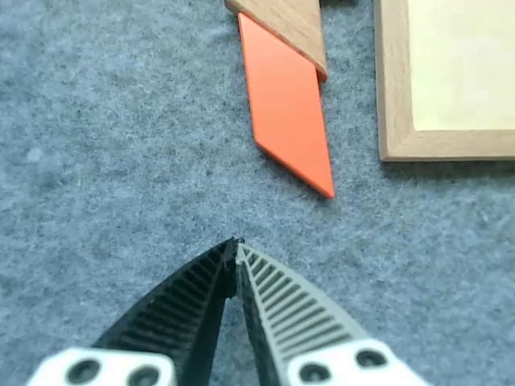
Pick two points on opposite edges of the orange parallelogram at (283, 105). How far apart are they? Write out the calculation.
Physical size ≈ 2.4 cm
Edges: (251, 110), (319, 100)
Apparent size = √((319 - 251)² + (110 - 100)²) = 69 px
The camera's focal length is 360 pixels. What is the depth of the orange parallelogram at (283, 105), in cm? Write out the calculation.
Depth = focal length × physical size / apparent size = 360 × 2.4 / 69 = 12.5 cm
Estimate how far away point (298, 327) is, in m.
0.086
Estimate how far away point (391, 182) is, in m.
0.135
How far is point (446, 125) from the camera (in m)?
0.132
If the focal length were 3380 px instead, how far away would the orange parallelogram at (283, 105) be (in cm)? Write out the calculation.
Depth = focal length × physical size / apparent size = 3380 × 2.4 / 69 = 117.6 cm
